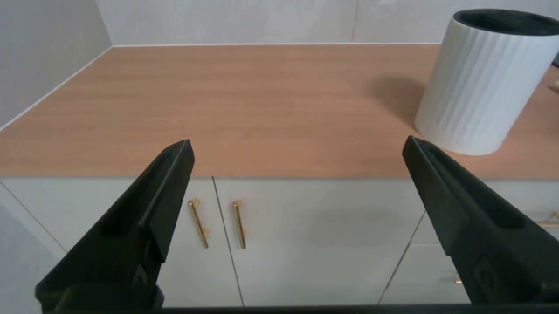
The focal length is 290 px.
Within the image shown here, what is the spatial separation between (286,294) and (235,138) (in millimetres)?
584

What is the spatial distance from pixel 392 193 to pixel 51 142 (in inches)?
25.04

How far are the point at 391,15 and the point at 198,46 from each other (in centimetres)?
60.5

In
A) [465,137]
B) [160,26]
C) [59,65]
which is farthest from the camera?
[160,26]

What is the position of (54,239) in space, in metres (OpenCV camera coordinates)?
(-0.514, 0.185, 0.646)

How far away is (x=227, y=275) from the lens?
2.533 feet

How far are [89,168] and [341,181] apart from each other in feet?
1.39

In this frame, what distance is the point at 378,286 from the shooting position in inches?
31.72

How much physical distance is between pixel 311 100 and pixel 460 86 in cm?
28.7

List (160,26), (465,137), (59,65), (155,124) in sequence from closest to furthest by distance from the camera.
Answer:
(465,137), (155,124), (59,65), (160,26)

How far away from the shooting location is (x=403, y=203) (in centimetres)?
52.8

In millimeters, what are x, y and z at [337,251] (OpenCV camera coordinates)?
(137, 216, 662)

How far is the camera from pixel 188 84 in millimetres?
699

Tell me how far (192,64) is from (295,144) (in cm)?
46.3

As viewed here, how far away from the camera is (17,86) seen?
0.60 metres

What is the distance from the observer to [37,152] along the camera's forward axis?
0.51 metres

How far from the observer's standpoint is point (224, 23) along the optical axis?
0.89 m

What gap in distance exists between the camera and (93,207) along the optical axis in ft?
1.81

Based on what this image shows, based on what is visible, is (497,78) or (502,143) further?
(502,143)

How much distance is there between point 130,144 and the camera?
518mm

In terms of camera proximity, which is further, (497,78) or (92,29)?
(92,29)

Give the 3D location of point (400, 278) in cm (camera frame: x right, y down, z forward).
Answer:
(33.0, 32.5, 76.6)

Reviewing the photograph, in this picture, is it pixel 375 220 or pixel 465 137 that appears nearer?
pixel 465 137
